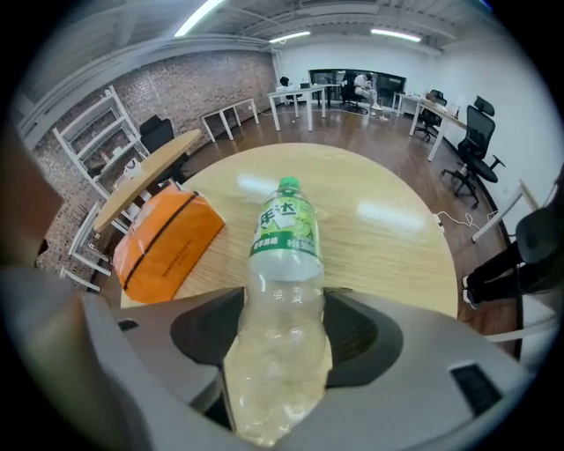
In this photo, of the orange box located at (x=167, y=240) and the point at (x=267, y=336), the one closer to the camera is the point at (x=267, y=336).
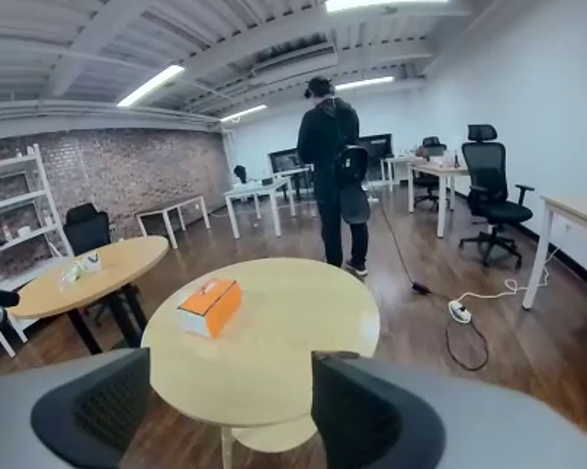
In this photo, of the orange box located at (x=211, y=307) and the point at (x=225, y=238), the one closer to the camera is the orange box located at (x=211, y=307).
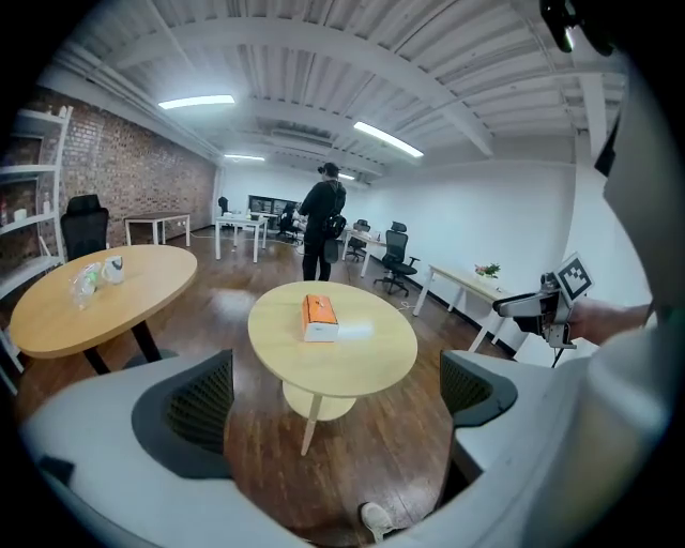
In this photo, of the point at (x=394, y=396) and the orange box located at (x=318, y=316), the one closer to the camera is the orange box located at (x=318, y=316).
